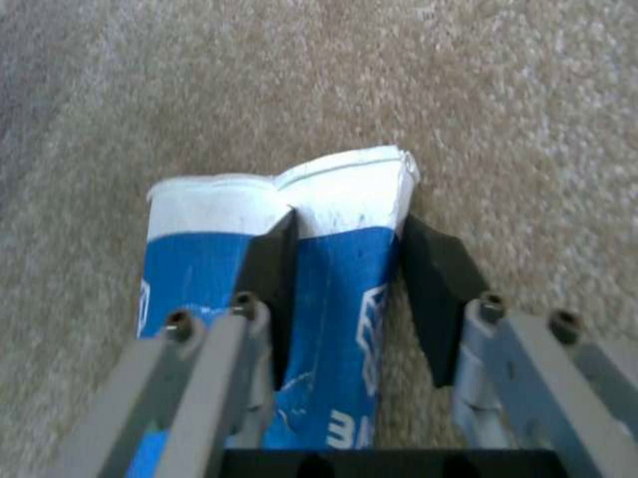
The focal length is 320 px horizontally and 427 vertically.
What depth does the camera see the spot at pixel (385, 248) at?
A. 12.0 centimeters B. 8.5 centimeters C. 16.9 centimeters D. 6.0 centimeters

A

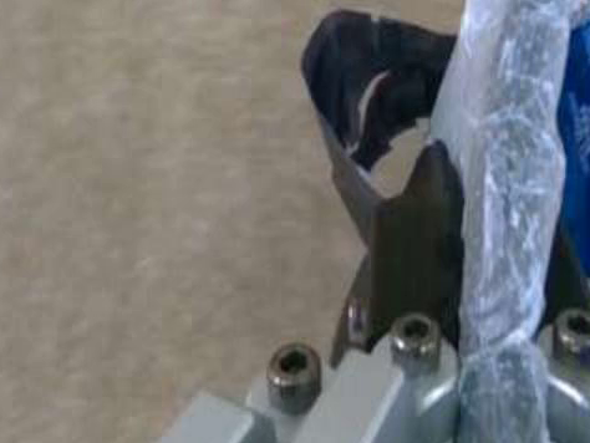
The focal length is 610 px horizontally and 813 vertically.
What depth does the camera see the spot at pixel (85, 419) at?
A. 72.5 centimeters B. 37.9 centimeters

B

